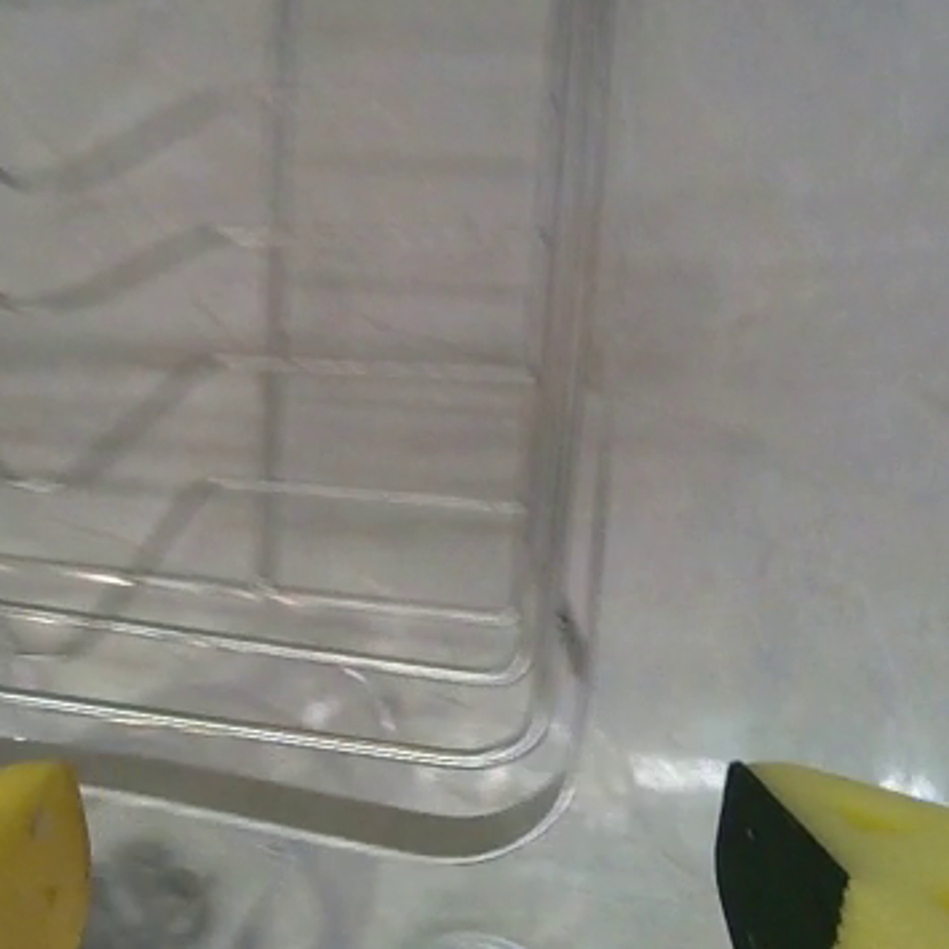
For a straight-on approach to the dish rack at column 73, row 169, shift the end effector 8.7 centimeters to the left and 0.8 centimeters up.
The range from the camera to the dish rack is 28.4 centimeters.
